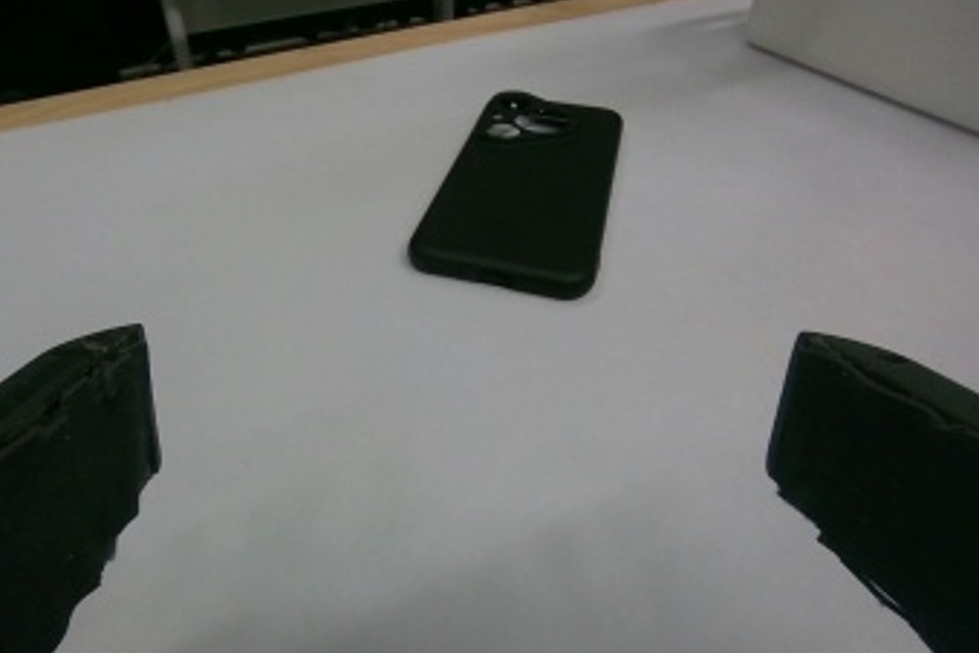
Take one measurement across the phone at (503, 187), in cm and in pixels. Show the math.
Physical size ~ 7.5 cm
Endpoints: (445, 176), (607, 208)
Size in the image = sqrt((607 - 445)**2 + (208 - 176)**2) = 165 px
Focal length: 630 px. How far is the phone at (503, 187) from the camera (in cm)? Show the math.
Depth = focal length * physical size / size in the image = 630 * 7.5 / 165 = 28.6 cm
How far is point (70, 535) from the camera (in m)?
0.069
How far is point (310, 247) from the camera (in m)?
0.277
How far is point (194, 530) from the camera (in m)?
0.178
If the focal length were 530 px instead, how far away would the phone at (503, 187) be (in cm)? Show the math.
Depth = focal length * physical size / size in the image = 530 * 7.5 / 165 = 24.1 cm
